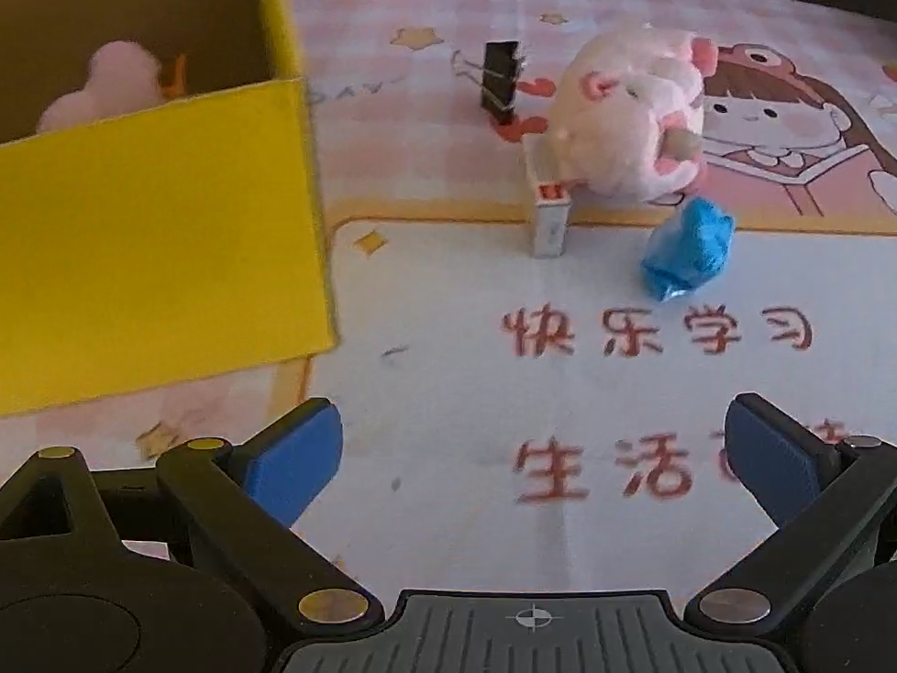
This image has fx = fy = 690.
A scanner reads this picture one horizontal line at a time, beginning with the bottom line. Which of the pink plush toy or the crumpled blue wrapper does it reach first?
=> the crumpled blue wrapper
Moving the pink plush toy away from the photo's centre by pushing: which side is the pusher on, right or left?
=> left
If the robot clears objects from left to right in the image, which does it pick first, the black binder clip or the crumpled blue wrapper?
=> the black binder clip
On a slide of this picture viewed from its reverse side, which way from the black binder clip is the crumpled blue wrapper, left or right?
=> left
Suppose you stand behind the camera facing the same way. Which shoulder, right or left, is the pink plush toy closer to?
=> right
